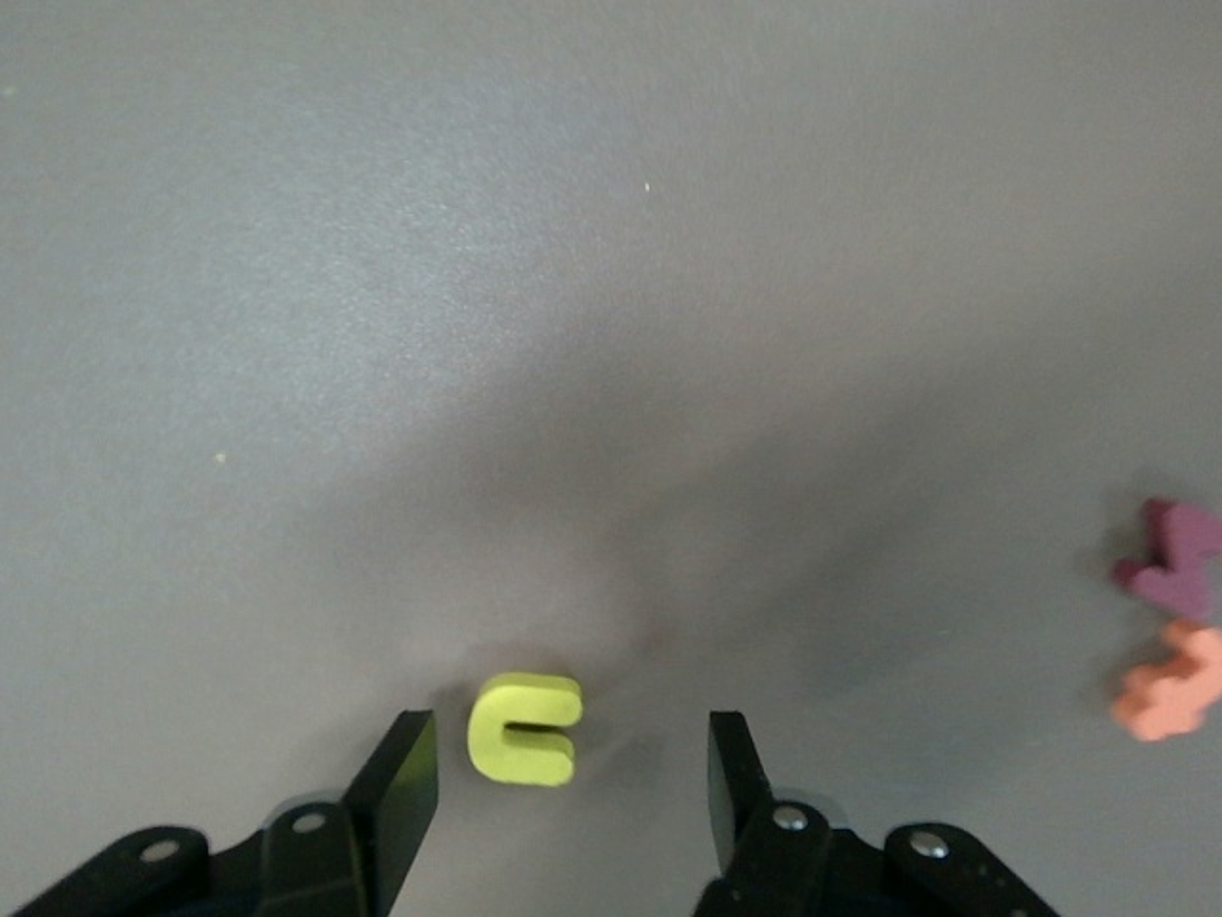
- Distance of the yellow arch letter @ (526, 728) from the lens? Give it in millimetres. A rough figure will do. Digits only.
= 171
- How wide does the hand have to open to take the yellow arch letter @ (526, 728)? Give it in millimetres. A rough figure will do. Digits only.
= 23
